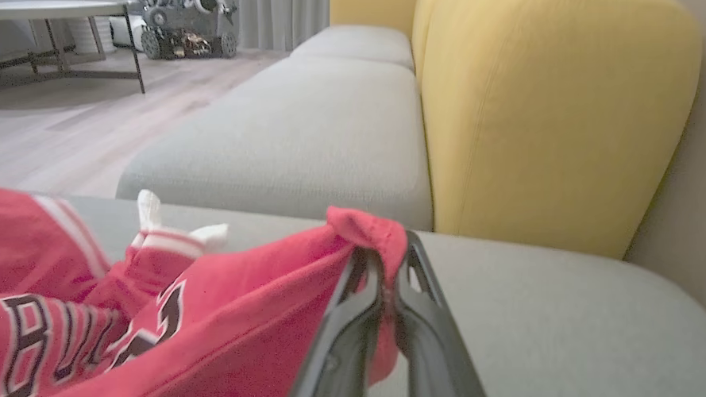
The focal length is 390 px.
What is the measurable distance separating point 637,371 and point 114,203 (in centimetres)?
62.4

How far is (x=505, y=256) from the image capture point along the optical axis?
460 millimetres

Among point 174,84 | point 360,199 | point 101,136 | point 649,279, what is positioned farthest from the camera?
point 174,84

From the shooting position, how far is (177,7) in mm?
3189

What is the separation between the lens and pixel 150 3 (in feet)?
10.89

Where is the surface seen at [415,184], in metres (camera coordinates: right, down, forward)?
(0.115, -0.025, 0.709)

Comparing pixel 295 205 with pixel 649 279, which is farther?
pixel 295 205

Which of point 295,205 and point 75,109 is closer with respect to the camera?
point 295,205

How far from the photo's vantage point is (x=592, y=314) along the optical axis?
1.219ft

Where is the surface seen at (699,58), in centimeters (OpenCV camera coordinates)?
(43.6, -17.8, 45.6)

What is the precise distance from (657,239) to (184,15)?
3499mm

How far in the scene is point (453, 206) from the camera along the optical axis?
2.047 ft

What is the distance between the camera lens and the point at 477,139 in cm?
54.7

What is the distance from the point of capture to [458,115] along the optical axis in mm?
588

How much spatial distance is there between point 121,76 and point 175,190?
2.01m

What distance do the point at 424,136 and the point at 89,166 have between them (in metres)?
1.21

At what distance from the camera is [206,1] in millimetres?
3199

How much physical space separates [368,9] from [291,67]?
1.63 m

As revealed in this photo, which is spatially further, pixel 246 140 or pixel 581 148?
pixel 246 140

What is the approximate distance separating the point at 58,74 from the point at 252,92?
2005 mm

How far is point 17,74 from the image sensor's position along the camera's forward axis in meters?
2.58

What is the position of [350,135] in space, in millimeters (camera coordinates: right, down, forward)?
(-4, -128, 808)

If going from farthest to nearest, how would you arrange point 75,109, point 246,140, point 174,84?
point 174,84 → point 75,109 → point 246,140
